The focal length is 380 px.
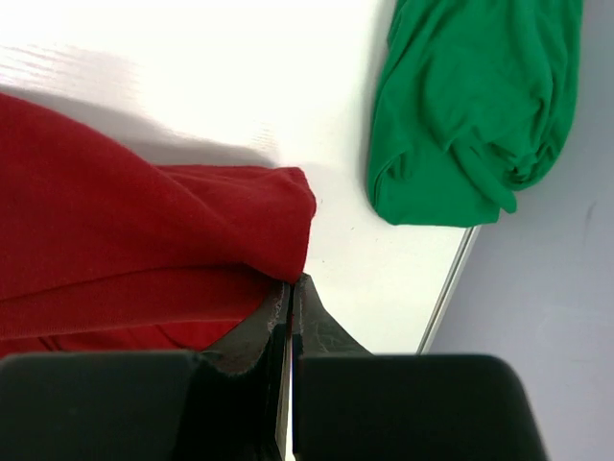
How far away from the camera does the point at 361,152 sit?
30.8cm

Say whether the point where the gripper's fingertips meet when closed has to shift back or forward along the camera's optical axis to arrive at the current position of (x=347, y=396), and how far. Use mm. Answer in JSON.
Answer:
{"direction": "back", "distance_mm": 118}

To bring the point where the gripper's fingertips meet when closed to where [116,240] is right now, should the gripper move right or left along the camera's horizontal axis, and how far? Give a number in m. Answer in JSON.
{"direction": "left", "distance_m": 0.070}

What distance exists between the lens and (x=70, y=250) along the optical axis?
0.146m

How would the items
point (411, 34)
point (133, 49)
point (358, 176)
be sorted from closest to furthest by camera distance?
1. point (133, 49)
2. point (411, 34)
3. point (358, 176)

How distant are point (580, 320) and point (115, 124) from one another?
0.412 meters

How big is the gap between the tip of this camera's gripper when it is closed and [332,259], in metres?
0.188

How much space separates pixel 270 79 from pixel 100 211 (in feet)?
0.513

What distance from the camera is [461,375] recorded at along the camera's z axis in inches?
1.28

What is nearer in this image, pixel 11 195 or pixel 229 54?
pixel 11 195

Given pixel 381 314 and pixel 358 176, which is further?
pixel 381 314

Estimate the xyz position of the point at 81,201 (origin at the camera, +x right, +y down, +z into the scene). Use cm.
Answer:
(-9.0, -1.3, 14.9)

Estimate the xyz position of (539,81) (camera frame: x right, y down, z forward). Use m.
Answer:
(0.174, -0.115, 0.283)

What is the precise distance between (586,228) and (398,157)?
203 mm

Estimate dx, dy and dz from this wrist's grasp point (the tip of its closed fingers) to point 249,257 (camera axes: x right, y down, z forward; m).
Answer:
(-0.016, -0.011, -0.015)

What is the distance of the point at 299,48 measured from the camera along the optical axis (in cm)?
25.8

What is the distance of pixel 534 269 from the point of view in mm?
384

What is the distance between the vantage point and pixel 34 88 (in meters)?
0.206

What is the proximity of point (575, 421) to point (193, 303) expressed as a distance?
37.5 cm

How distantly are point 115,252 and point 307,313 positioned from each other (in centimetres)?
8.8

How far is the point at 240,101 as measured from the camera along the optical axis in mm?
255

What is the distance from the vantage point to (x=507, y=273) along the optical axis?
0.407 meters

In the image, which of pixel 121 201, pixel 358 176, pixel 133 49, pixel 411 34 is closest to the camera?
pixel 121 201

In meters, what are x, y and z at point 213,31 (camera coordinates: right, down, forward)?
(-0.059, -0.125, 0.233)

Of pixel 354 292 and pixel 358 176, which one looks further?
pixel 354 292

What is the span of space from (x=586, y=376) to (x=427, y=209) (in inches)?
8.06

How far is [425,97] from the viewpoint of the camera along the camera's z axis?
281 mm
